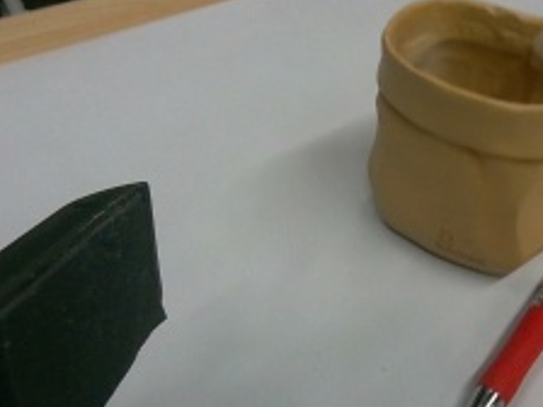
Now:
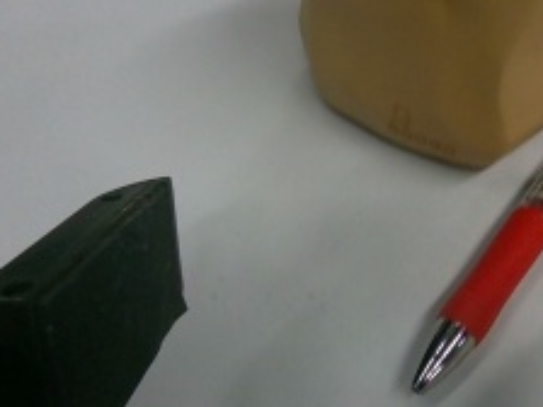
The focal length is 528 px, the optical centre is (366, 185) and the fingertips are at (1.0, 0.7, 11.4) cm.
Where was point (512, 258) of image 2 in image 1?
[529, 343]
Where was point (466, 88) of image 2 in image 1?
[492, 221]
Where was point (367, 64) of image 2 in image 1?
[421, 201]
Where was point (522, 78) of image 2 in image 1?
[531, 215]
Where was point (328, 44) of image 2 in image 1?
[393, 186]
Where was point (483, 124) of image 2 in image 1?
[505, 246]
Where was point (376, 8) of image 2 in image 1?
[431, 167]
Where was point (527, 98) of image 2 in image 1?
[535, 229]
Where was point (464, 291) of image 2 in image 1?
[496, 367]
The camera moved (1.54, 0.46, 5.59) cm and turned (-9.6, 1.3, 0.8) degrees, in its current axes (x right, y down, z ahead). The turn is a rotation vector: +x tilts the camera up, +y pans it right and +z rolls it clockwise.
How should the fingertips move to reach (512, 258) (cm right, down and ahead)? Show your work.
In image 1: (529, 343)
Lens distortion: small, but the point shifts too little to triangulate reliably
Depth by eye: about 12.6 cm
Right of the camera = (x - centre x) * depth / focal length = (512 - 366) * 12.6 / 528 = 3.5 cm
Down from the camera = (y - centre y) * depth / focal length = (258 - 185) * 12.6 / 528 = 1.7 cm
Offset = (right, down, depth) - fingertips = (3.5, 1.7, 12.6) - (1.0, 0.7, 11.4) = (2.5, 1.0, 1.2) cm
If I closed now, would that point be between the fingertips? maybe
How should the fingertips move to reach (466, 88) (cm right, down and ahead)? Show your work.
In image 1: (492, 221)
Lens distortion: small
Corrected for the turn = (492, 221) rotated by (9.6, -1.3, -0.8) degrees = (480, 131)
Shift in y = 131 - 88 = 43 px
Pixels from centre = 131 - 185 = -54 px
Depth = (focal length * move down - pixels from centre * move ahead) / shift = (528 * 0.46 - (-54) * 5.59) / 43 = (242.88 - (-301.86)) / 43 = 544.74 / 43 = 12.7 cm
Right of the camera = (x - centre x) * depth / focal length = (466 - 366) * 12.7 / 528 = 2.4 cm
Down from the camera = (y - centre y) * depth / focal length = (88 - 185) * 12.7 / 528 = -2.3 cm
Offset = (right, down, depth) - fingertips = (2.4, -2.3, 12.7) - (1.0, 0.7, 11.4) = (1.4, -3.0, 1.3) cm
If I closed now, would that point be between the fingertips? no
